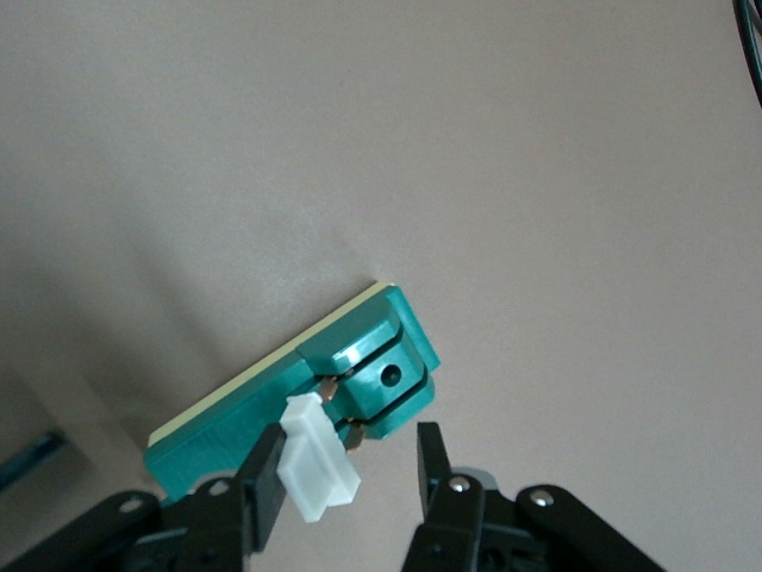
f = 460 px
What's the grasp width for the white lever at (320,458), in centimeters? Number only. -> 2.3
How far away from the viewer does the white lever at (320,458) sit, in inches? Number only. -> 5.8
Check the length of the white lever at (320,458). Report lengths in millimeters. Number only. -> 35
